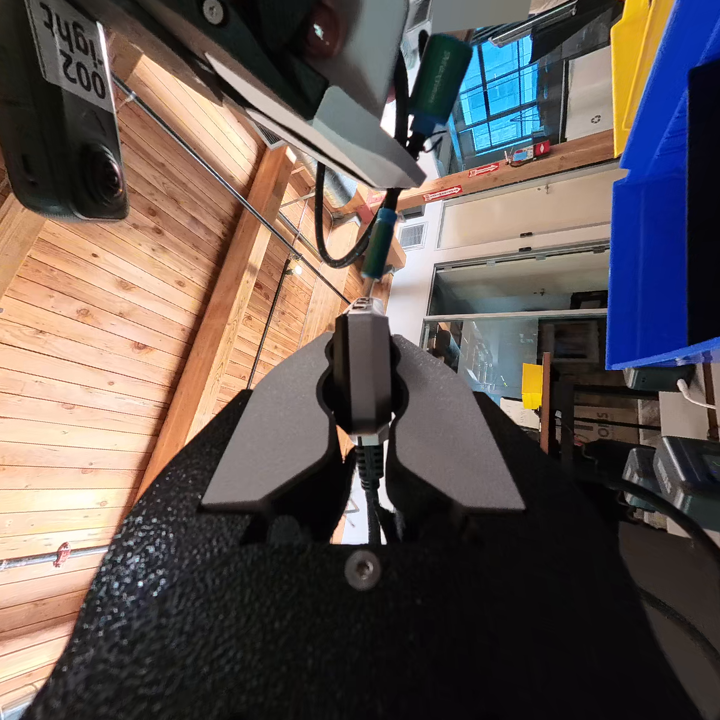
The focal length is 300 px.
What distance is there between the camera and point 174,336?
8.101 ft

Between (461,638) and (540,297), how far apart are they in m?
5.794

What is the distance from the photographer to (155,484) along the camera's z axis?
0.067m

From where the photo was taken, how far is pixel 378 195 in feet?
12.930

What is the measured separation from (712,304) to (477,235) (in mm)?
5093

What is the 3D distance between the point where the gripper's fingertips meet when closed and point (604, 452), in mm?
1759

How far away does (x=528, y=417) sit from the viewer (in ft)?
8.091

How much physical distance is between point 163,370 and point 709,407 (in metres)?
2.853

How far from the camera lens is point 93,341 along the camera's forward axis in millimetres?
2019

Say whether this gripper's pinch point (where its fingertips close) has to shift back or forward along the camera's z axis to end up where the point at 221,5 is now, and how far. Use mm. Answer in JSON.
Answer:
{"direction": "back", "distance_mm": 53}

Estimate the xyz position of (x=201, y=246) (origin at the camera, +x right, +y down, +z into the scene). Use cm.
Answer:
(-138.2, -98.9, 264.2)

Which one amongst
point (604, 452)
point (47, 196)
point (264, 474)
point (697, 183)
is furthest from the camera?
point (604, 452)

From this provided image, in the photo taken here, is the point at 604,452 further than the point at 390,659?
Yes

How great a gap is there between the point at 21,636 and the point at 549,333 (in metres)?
5.784

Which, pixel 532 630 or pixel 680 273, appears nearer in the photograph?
pixel 532 630

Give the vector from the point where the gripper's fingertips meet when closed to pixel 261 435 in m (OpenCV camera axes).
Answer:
(-0.026, 0.029, -0.065)

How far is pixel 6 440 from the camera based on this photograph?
5.562ft

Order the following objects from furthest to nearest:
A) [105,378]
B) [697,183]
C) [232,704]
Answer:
[105,378]
[697,183]
[232,704]

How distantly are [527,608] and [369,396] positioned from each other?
0.184 ft

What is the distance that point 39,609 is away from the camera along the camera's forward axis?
1.837m

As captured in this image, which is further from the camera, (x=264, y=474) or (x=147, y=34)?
(x=147, y=34)

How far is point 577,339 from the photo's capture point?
4792mm

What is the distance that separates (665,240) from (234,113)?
3.684 meters

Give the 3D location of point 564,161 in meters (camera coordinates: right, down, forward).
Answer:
(1.983, -1.921, 2.928)

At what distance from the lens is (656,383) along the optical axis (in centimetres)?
40.2

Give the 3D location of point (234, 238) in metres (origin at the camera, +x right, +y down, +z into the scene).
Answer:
(-1.177, -1.135, 2.826)

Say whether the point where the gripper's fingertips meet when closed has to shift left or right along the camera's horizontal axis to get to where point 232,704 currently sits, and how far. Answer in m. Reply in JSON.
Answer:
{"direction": "left", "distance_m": 0.016}
